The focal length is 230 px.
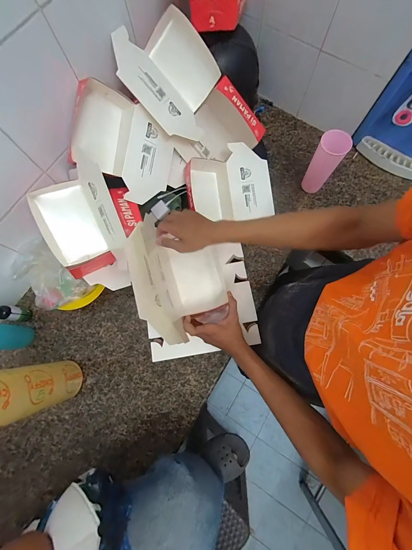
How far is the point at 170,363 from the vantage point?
1.998 ft

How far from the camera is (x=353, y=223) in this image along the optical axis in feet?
1.203

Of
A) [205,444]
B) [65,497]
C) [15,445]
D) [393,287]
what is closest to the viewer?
[393,287]

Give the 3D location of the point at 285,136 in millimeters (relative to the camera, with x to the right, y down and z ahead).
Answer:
(278, -481, 793)

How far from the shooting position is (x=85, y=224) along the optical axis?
2.012 ft

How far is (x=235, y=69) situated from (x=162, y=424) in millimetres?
1018

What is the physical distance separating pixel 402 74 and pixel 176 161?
2.028ft

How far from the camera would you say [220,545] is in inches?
28.25

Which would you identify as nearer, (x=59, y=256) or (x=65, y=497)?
(x=65, y=497)

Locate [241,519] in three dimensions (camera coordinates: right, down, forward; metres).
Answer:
(0.116, 0.795, 0.743)

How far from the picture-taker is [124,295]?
66.6 centimetres

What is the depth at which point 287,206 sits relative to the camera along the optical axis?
0.722 meters

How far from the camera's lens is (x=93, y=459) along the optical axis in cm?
56.0

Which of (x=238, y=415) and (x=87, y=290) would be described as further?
(x=238, y=415)

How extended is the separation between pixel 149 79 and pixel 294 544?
203.9 cm

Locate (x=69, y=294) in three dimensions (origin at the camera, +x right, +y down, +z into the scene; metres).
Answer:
(-0.368, 0.051, 0.615)

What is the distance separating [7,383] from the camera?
398mm

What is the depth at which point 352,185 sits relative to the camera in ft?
2.396

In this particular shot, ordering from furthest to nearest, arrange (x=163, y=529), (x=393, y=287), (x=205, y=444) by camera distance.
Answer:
1. (x=205, y=444)
2. (x=163, y=529)
3. (x=393, y=287)

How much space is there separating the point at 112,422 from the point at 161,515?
0.293 metres

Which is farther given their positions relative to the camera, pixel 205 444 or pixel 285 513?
pixel 285 513

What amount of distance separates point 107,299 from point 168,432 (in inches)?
15.39

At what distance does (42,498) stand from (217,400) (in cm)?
92.2
